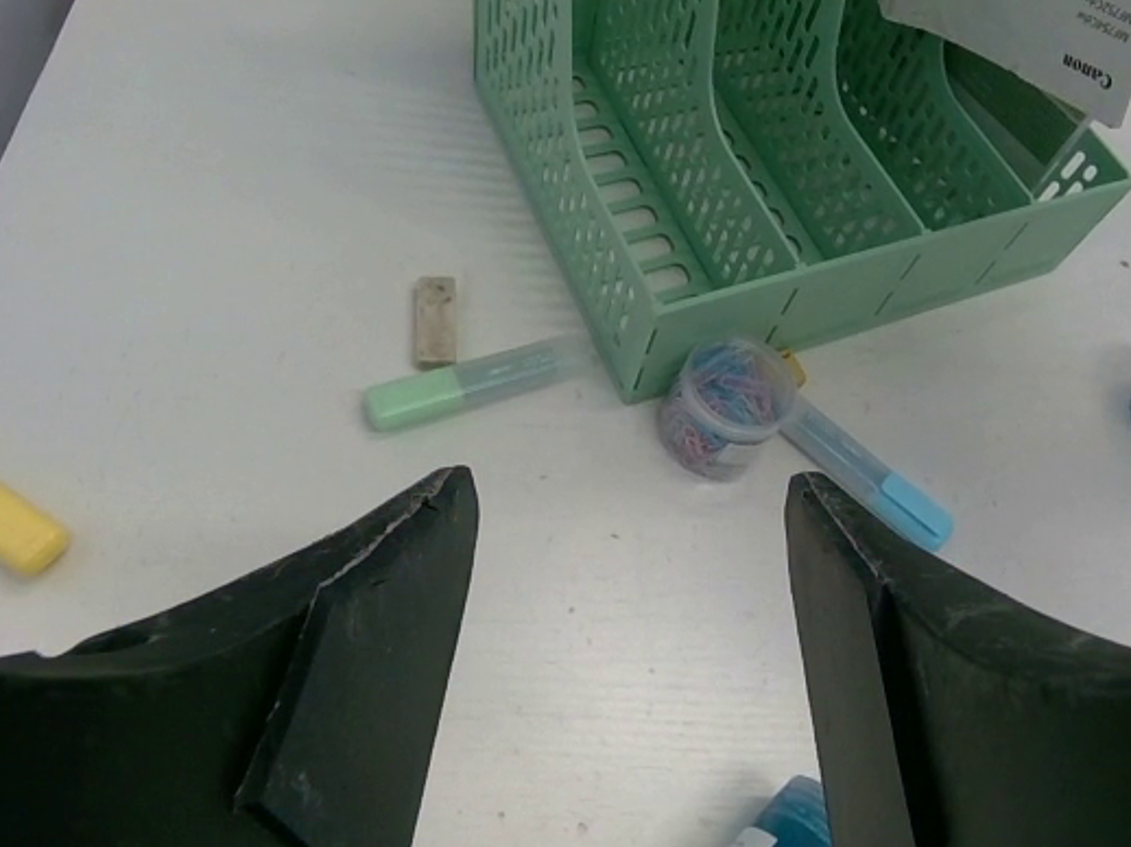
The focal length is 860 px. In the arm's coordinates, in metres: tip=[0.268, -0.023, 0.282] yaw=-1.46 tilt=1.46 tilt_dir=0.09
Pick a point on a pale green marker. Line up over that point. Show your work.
Pale green marker: at (415, 400)
Spot straight below the gripper: (516, 756)
Error right in the image ≈ -0.067 m
Error up in the image ≈ 0.159 m
Image right, in the arm's axes = (cos(yaw), sin(yaw)) = (cos(-1.46), sin(-1.46)) = (0.111, -0.994)
Image up, in the arm's axes = (-sin(yaw), cos(yaw)) = (0.994, 0.111)
Move = error right * image right + error up * image up = -0.067 * (0.111, -0.994) + 0.159 * (0.994, 0.111) = (0.151, 0.084) m
Goal = tip + move = (0.268, -0.023) + (0.151, 0.084) = (0.419, 0.061) m
Length of the move = sqrt(0.151^2 + 0.084^2) = 0.173 m
Already lined up (within 0.02 m)? 0.173 >= 0.02, so no
